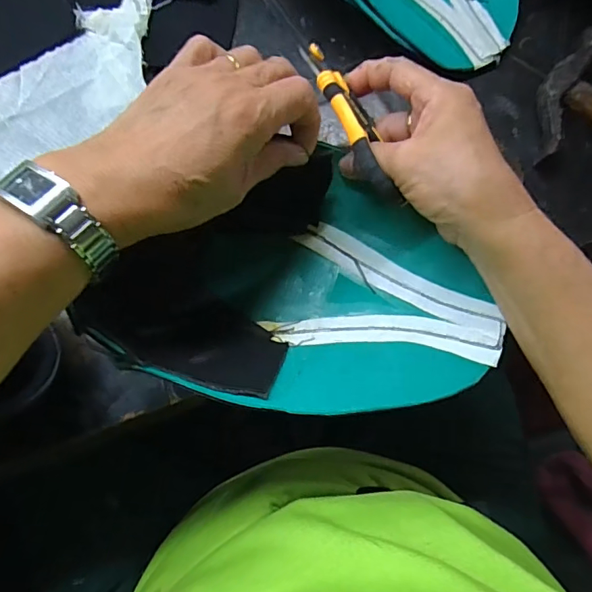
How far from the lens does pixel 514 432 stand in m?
0.430

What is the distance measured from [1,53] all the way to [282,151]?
11.15 inches

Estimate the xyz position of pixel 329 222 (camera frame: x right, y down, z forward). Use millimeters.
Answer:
(23, -51, 331)

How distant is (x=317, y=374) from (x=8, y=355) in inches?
6.26

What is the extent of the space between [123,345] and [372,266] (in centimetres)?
16.1

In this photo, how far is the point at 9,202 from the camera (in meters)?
0.202

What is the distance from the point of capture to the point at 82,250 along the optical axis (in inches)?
8.36

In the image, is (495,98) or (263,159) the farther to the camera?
(495,98)

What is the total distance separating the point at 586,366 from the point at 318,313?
0.498 ft

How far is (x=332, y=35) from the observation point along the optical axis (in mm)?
411

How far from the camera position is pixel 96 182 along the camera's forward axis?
0.216 meters

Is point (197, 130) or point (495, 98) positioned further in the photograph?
point (495, 98)

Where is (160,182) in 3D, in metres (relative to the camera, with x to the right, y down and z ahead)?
(-0.063, -0.053, 0.224)

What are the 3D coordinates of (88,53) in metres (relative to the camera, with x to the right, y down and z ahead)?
(-0.167, -0.195, 0.388)

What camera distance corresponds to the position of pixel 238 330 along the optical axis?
12.06 inches

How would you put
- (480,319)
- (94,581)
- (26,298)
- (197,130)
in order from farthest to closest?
(94,581), (480,319), (197,130), (26,298)

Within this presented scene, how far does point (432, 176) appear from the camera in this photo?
0.257 meters

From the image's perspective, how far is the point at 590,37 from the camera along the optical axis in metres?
0.375

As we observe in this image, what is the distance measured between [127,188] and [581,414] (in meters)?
0.258

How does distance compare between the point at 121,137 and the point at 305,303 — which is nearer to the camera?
the point at 121,137

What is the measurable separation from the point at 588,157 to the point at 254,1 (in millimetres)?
302

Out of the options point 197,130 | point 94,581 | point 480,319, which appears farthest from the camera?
point 94,581

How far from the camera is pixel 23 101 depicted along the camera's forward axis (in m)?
0.380
